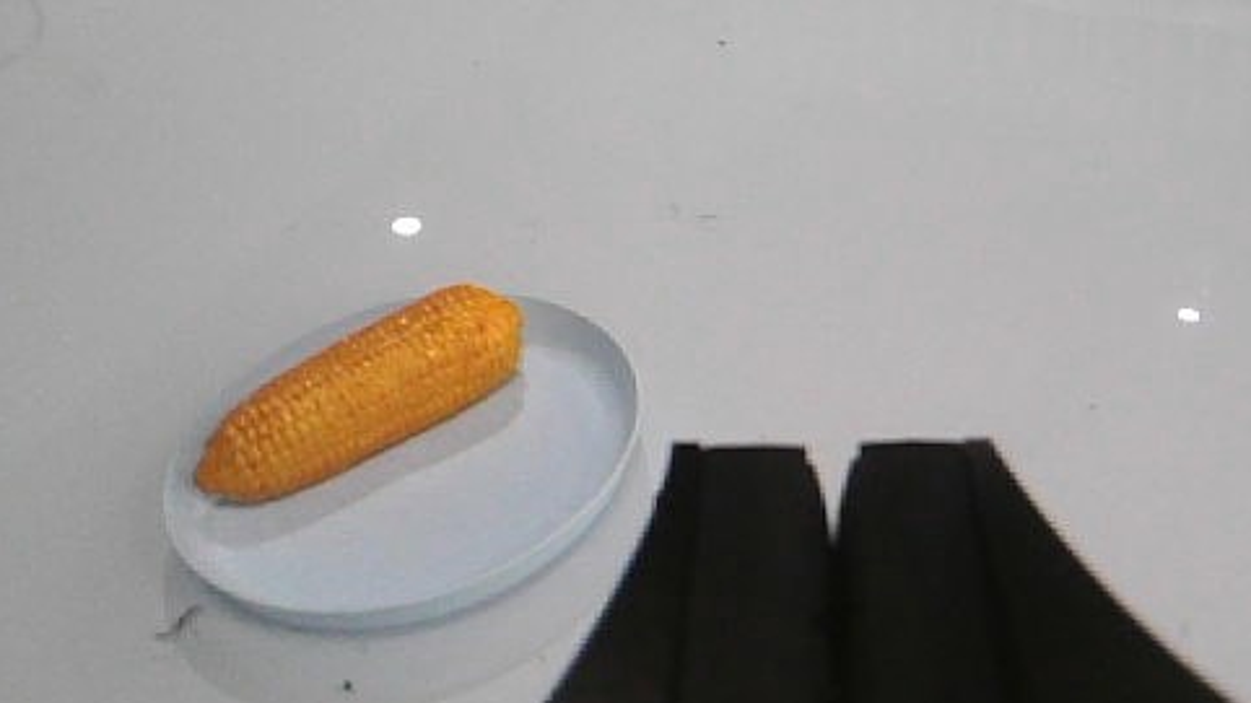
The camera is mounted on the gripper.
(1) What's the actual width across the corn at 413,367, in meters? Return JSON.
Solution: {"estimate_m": 0.048}
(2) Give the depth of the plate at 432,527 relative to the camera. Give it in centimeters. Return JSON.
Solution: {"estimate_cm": 49.6}
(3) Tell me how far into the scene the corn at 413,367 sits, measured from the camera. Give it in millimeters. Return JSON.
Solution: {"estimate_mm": 531}
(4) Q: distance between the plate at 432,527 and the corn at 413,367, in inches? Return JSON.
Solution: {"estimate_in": 2.7}
